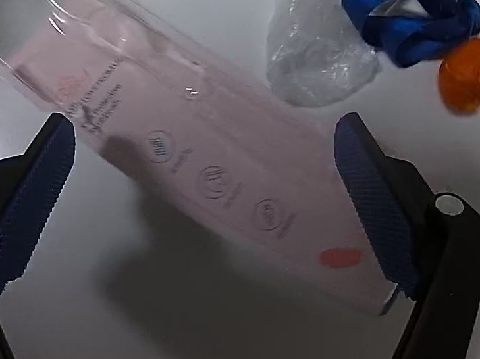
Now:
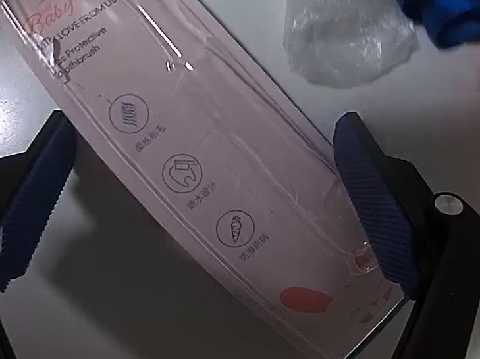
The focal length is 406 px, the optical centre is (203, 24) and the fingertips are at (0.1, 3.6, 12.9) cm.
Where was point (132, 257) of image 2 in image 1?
[178, 262]
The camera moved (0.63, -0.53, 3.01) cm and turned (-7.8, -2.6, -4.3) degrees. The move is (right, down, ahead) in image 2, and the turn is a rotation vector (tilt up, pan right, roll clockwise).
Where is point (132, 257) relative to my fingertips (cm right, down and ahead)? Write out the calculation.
In image 1: (178, 262)
Lens distortion: noticeable, but triangulation still works here
Corrected for the turn = (178, 262) rotated by (7.8, 2.6, 4.3) degrees = (183, 191)
Disparity in y = 191 - 257 = -66 px
Pixels from centre = 191 - 24 = 167 px
Depth = (focal length × move down - pixels from centre × move ahead) / disparity = (406 × (-0.53) - 167 × 3.01) / (-66) = (-215.18 - 502.67) / (-66) = -717.85 / (-66) = 10.9 cm
Right of the camera ≈ -2.2 cm
Down from the camera ≈ 7.2 cm
Offset = (right, down, depth) - fingertips = (-2.2, 7.2, 10.9) - (0.1, 3.6, 12.9) = (-2.3, 3.6, -2.0) cm
Is that point where the fingertips would close? no
